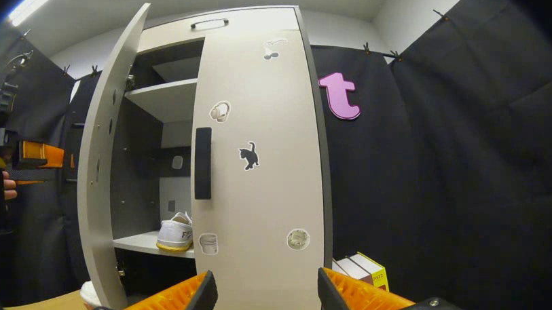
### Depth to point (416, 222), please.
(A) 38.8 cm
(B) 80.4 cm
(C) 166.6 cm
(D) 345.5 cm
(B) 80.4 cm

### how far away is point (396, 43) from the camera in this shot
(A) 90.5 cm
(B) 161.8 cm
(B) 161.8 cm

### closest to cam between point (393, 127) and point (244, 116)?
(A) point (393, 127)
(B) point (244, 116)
(B) point (244, 116)

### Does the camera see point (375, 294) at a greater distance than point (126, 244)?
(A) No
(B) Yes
(A) No

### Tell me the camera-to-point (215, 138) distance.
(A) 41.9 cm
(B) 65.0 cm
(A) 41.9 cm

